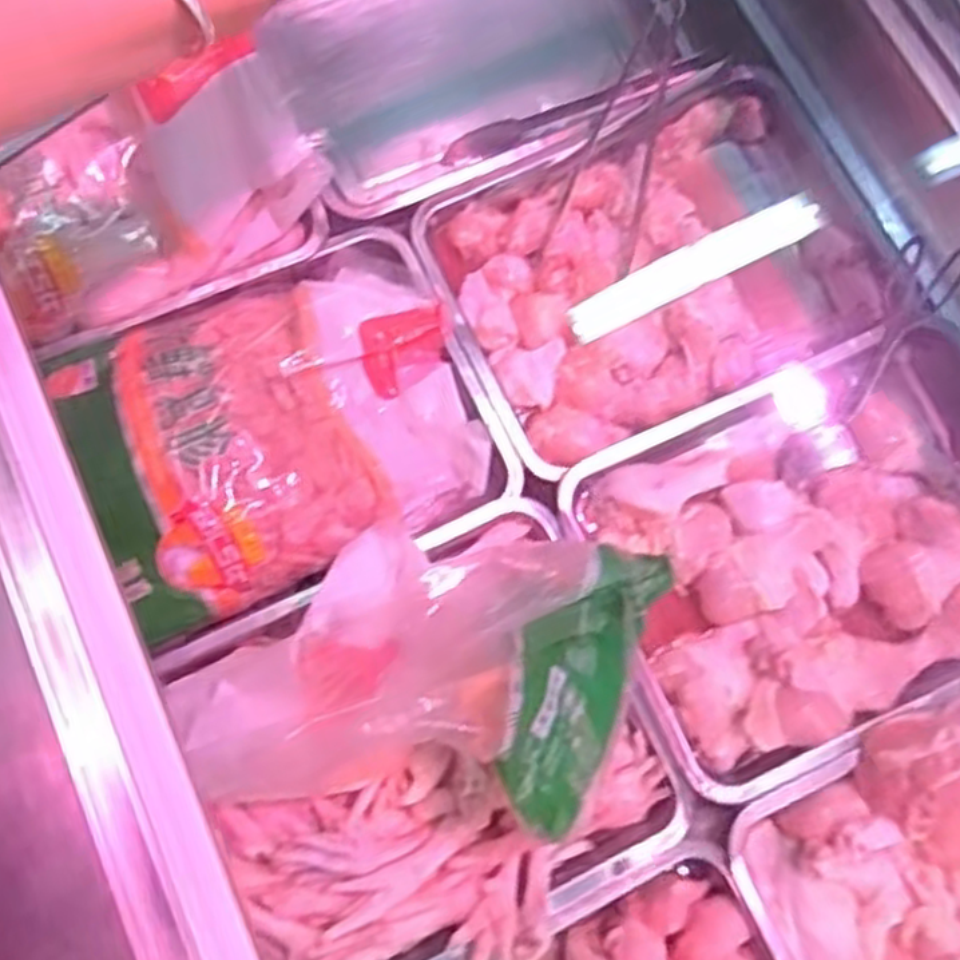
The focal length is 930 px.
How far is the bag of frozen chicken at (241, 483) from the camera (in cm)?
76.9
